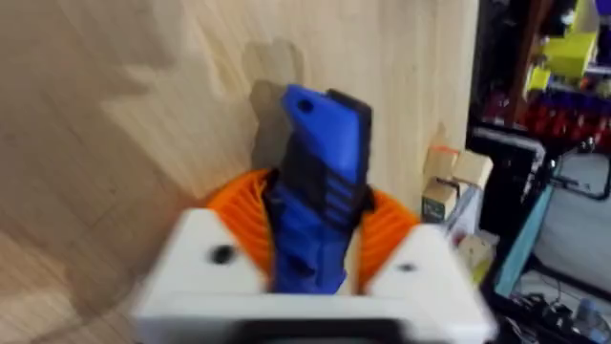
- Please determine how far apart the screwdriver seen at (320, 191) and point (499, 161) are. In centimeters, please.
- About 226.4 centimeters.
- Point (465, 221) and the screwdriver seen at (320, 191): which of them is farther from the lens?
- Point (465, 221).
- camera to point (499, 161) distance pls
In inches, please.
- About 83.7 inches.
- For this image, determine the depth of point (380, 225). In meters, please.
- About 0.165 meters.
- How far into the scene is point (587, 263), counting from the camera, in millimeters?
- About 2303 millimeters.
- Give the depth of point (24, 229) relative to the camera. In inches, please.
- About 4.7 inches.
